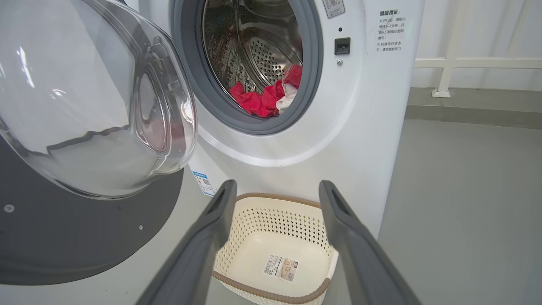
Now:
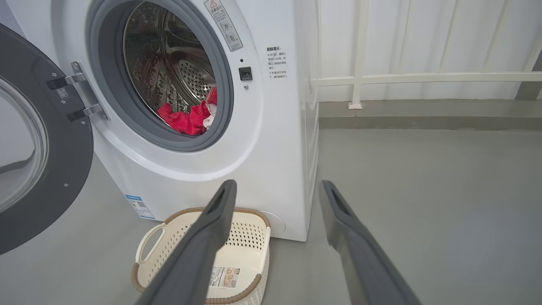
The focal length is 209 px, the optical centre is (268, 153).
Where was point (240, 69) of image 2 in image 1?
[336, 41]
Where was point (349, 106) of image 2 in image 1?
[434, 93]
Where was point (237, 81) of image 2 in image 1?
[329, 56]
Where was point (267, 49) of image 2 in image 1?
[381, 13]
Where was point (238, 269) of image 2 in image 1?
[296, 262]
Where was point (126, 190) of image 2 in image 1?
[194, 167]
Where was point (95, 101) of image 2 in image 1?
[176, 77]
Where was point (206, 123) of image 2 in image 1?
[278, 105]
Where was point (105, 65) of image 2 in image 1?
[185, 40]
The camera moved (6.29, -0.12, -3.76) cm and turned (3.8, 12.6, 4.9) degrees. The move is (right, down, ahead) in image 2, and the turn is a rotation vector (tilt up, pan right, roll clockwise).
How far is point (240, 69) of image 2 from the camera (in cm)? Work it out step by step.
In image 1: (336, 41)
Lens distortion: small
Corrected for the turn = (336, 41) rotated by (-3.8, -12.6, -4.9) degrees = (278, 59)
Shift in x = 278 - 240 = 38 px
Pixels from centre = 278 - 268 = 10 px
Depth = (focal length * move right - pixels from centre * move ahead) / shift = (209 * 6.29 - 10 * (-3.76)) / 38 = (1314.61 - (-37.6)) / 38 = 1352.21 / 38 = 35.6 cm
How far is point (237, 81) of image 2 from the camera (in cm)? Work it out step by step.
In image 1: (329, 56)
Lens distortion: small
Corrected for the turn = (329, 56) rotated by (-3.8, -12.6, -4.9) degrees = (273, 73)
Shift in x = 273 - 237 = 36 px
Pixels from centre = 273 - 268 = 5 px
Depth = (focal length * move right - pixels from centre * move ahead) / shift = (209 * 6.29 - 5 * (-3.76)) / 36 = (1314.61 - (-18.8)) / 36 = 1333.41 / 36 = 37.0 cm
